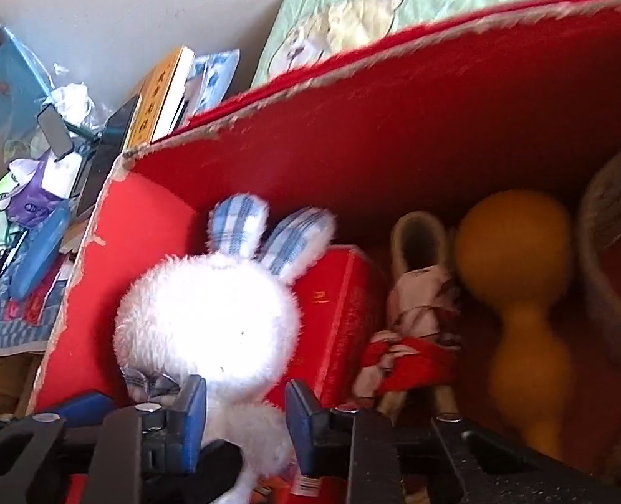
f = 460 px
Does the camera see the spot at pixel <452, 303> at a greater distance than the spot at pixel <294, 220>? No
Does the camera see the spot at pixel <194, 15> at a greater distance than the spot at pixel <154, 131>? Yes
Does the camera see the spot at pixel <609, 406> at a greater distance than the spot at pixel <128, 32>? No
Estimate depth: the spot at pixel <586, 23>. 0.115 meters
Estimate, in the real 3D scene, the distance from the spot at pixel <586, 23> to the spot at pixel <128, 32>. 0.703 meters
